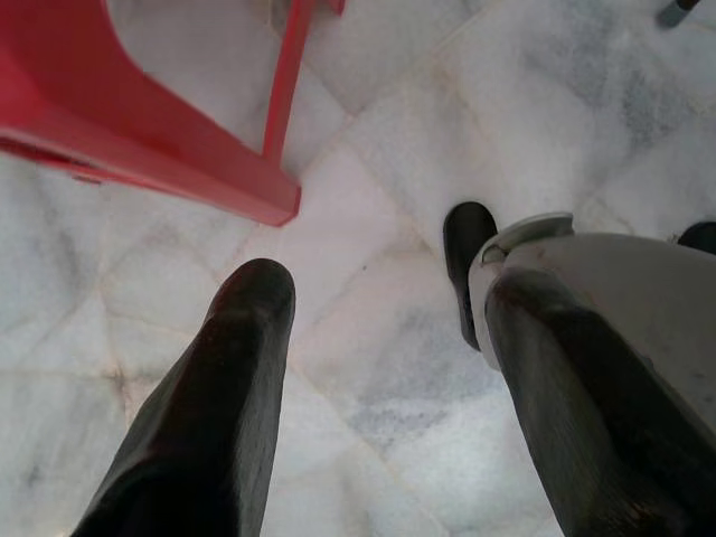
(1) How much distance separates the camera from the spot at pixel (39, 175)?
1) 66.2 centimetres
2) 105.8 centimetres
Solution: 1
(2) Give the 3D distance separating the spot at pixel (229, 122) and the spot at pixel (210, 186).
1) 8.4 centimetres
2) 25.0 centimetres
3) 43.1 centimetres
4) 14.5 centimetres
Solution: 2
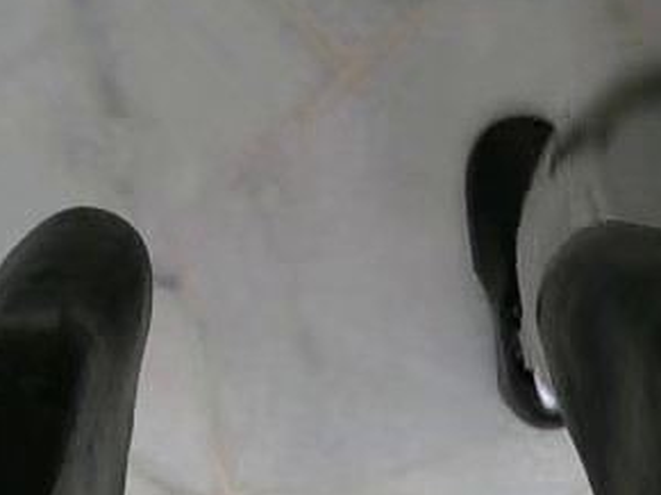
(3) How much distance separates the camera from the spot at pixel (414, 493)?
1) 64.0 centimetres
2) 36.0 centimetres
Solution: 1
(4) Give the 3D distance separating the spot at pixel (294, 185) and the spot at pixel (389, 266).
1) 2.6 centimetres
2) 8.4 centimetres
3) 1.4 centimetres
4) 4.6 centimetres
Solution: 2
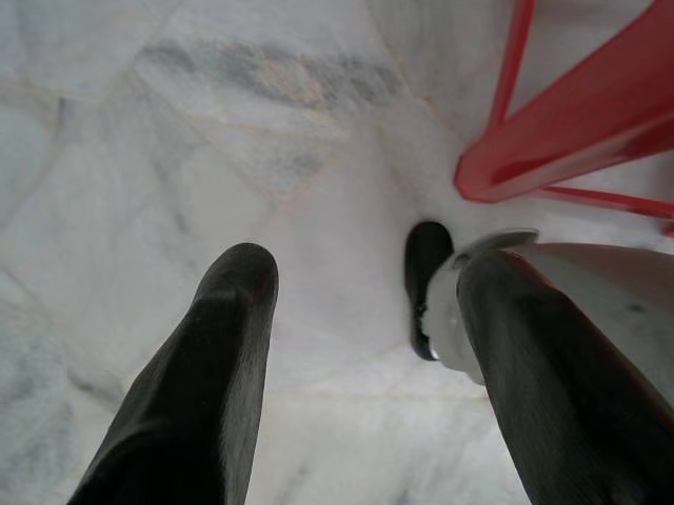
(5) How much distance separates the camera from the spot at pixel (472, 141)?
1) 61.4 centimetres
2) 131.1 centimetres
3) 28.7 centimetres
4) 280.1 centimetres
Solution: 1
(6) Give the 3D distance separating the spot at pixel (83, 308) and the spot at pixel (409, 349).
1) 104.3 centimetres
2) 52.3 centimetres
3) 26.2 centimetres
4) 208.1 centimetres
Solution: 2
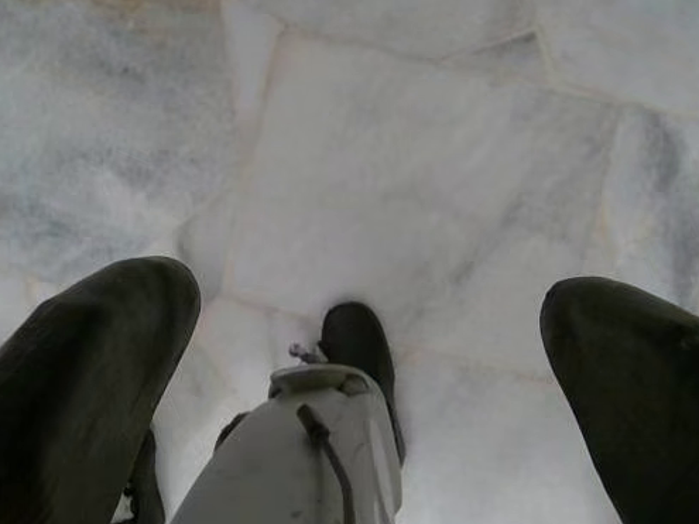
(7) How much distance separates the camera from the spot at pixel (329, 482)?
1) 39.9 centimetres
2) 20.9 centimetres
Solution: 2
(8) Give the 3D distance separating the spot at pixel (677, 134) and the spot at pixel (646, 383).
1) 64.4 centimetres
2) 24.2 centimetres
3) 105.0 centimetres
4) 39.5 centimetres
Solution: 1
